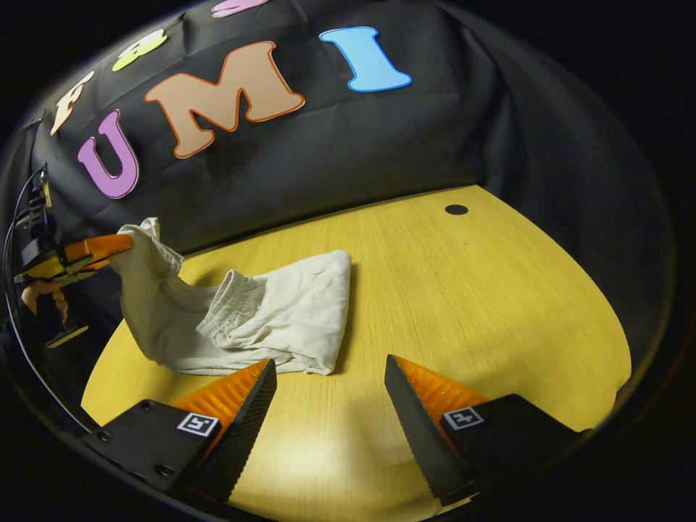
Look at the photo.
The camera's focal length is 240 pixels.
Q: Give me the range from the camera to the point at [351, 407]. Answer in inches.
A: 8.2 inches
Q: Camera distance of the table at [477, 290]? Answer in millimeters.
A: 299 millimeters
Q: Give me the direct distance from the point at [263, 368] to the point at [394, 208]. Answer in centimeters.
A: 52.7 centimeters
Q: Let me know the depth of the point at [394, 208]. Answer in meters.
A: 0.567 meters
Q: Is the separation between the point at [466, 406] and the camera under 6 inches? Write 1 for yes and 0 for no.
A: 1
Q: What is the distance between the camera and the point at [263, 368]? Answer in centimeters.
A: 12.3 centimeters
